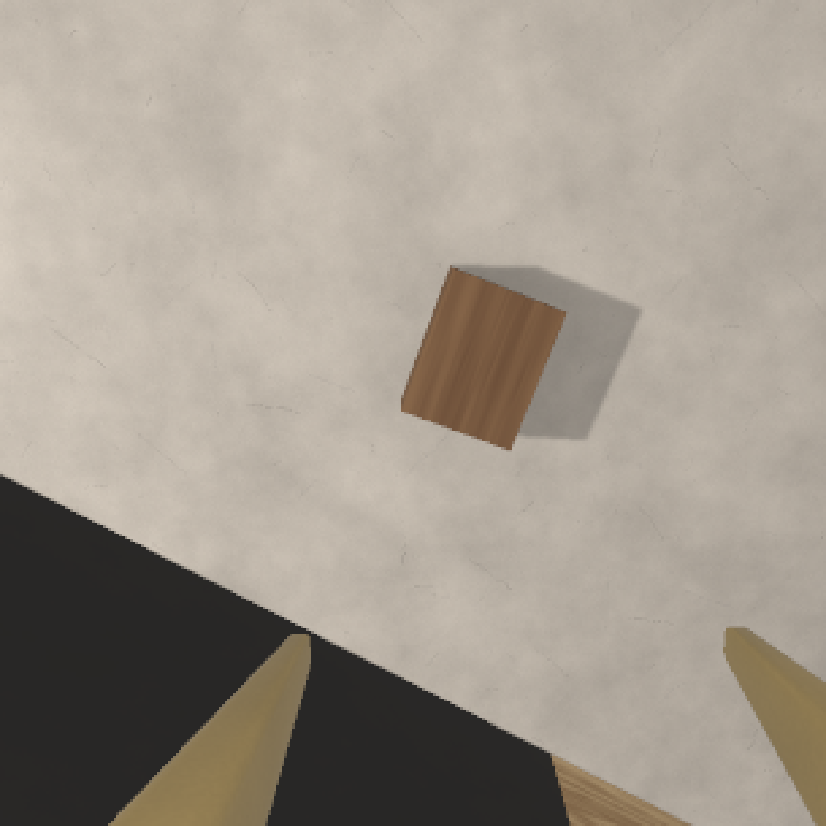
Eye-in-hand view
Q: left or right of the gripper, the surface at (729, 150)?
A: Right.
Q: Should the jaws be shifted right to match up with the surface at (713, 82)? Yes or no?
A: Yes.
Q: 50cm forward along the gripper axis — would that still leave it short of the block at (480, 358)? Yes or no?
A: No.
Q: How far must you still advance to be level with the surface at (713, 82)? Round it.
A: 34cm.
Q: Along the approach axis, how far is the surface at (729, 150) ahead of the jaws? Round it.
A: 34cm.
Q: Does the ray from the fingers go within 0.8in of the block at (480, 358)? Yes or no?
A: Yes.
